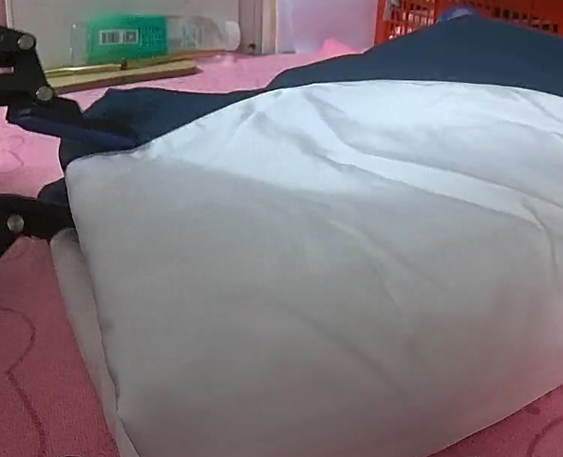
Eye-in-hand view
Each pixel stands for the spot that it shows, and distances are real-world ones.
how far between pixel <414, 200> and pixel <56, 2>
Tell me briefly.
About 0.624 m.

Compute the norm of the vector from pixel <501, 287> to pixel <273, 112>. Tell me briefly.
The distance is about 0.122 m.

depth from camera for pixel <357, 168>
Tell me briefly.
It's about 0.186 m away.

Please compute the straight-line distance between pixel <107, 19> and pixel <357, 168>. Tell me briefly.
0.551 m

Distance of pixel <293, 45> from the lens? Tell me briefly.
Its depth is about 0.764 m.

